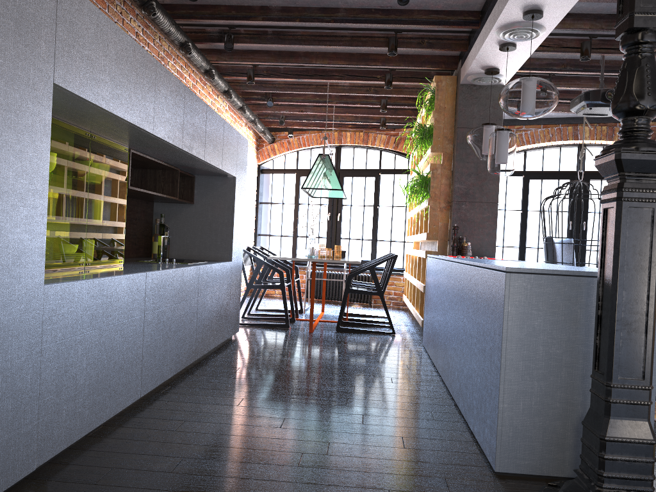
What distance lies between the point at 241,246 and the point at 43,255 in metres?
3.18

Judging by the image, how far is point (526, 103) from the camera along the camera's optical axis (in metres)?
3.45

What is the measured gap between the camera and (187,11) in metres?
4.48

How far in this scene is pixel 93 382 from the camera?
2.43 metres

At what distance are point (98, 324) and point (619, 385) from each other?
2.05 m

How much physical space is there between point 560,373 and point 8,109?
7.20 ft

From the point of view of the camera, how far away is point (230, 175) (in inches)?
187

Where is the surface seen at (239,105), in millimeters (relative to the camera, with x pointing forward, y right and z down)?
(6697, -1046, -1701)

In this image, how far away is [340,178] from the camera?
29.0 feet

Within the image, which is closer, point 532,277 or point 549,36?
point 532,277

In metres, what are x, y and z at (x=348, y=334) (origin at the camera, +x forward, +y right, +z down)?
(5.68, 0.21, 0.84)

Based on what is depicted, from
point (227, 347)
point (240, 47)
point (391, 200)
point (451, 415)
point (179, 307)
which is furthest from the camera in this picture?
point (391, 200)

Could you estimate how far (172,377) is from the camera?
359 centimetres

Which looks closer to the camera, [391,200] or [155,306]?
[155,306]

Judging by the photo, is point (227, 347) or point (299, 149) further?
point (299, 149)

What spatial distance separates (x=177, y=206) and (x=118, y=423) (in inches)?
98.4

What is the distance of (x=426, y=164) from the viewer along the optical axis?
6142 mm

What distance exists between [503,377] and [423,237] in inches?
136

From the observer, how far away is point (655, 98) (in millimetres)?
1912

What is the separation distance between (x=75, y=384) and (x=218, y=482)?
71 centimetres

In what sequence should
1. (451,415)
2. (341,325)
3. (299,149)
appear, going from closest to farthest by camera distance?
(451,415) → (341,325) → (299,149)

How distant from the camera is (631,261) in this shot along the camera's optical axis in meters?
1.93

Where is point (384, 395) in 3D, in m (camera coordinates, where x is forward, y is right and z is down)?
(3.42, 0.34, 0.88)
